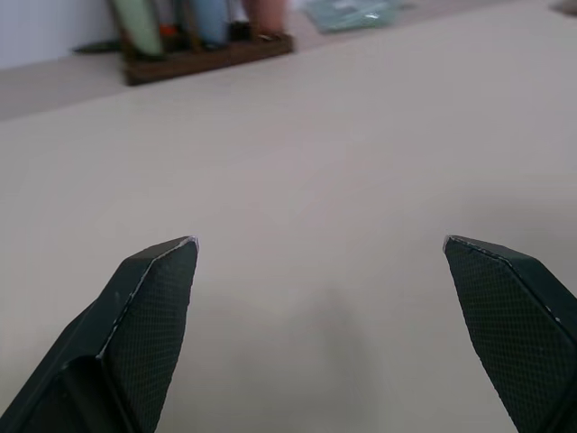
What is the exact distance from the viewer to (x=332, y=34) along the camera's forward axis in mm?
520

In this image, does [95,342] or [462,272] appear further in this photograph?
[462,272]

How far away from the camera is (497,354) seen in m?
0.077

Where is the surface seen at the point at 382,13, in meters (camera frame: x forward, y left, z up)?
(0.525, -0.140, 0.305)

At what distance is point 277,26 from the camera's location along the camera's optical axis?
444 mm

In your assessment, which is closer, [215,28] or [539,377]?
[539,377]

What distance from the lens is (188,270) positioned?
0.094 m

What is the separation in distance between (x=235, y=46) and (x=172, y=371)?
0.436 meters

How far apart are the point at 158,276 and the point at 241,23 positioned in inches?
17.95

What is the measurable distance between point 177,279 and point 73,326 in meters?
0.027

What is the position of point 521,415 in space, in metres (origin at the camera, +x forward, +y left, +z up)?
(0.069, -0.046, -0.039)

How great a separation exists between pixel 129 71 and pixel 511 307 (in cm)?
45.8

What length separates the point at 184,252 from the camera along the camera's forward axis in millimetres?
91

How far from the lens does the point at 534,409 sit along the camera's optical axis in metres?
0.066

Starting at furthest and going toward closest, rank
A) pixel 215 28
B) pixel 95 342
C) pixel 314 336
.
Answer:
pixel 215 28 > pixel 314 336 > pixel 95 342

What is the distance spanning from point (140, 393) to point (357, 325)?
0.340 ft

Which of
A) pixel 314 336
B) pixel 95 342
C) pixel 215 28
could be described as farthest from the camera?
pixel 215 28

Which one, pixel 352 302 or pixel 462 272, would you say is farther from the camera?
pixel 352 302

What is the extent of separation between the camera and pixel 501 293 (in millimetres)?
76

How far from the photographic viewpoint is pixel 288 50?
0.459 meters

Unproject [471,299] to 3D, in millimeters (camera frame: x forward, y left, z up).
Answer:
(89, -46, -20)

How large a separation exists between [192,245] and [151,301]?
0.027 meters

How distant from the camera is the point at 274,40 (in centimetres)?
45.2
